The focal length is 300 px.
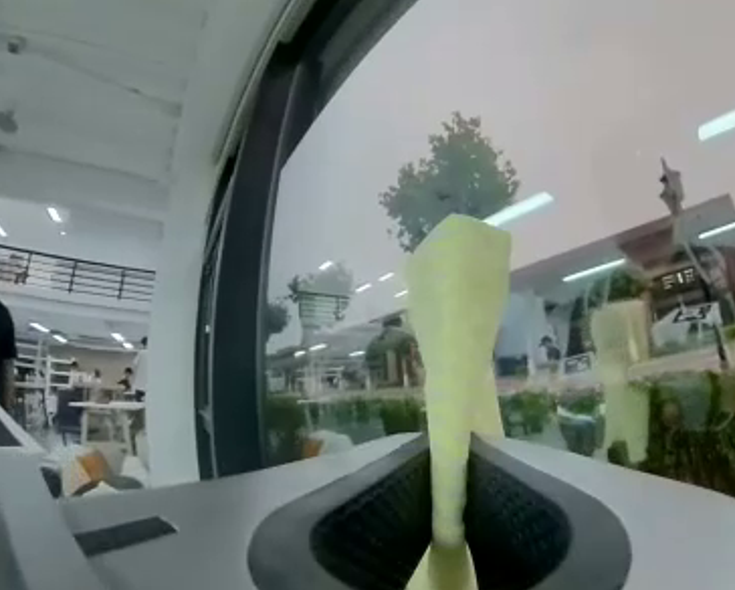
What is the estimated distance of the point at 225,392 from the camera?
799 millimetres

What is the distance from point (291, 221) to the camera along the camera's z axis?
0.986m

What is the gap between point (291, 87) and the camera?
1.144m

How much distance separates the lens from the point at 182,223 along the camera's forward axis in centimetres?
172.4

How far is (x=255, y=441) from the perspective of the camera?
80.2 centimetres

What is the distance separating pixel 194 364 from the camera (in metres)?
1.583

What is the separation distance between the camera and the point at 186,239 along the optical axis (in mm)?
1717

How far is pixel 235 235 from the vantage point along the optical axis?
920 mm

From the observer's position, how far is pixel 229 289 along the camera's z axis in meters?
0.876
